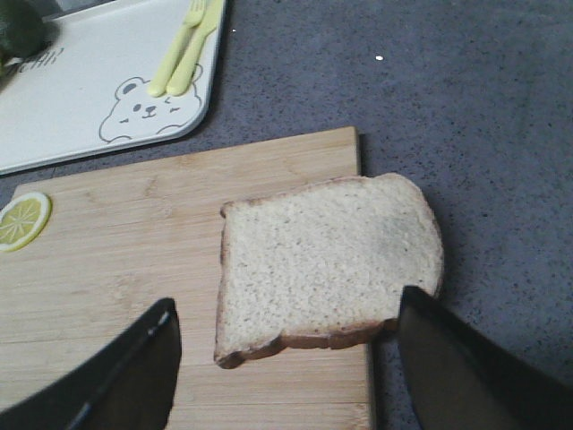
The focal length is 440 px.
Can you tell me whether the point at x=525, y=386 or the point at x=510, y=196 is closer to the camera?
The point at x=525, y=386, by the look of it.
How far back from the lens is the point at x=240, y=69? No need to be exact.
Roughly 45cm.
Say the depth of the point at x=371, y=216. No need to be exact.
Close to 27cm.
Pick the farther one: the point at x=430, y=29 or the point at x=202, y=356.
My answer is the point at x=430, y=29.
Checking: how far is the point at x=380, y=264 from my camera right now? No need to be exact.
Approximately 26cm.
